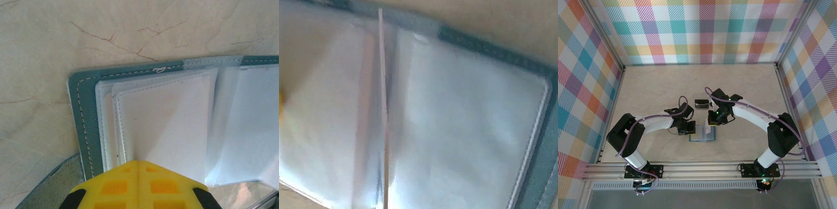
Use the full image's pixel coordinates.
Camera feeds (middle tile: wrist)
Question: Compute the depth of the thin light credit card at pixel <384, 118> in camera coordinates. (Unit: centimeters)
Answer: About 16.5 centimeters.

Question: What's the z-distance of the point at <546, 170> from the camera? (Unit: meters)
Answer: Around 0.134 meters.

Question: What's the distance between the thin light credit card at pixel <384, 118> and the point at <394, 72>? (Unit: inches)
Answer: Approximately 0.8 inches.

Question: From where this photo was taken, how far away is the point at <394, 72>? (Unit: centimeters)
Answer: About 15.8 centimeters from the camera.

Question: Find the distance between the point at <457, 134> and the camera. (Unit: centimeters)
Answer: Roughly 14.6 centimeters from the viewpoint.

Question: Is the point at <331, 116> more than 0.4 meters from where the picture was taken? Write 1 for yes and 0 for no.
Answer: 0

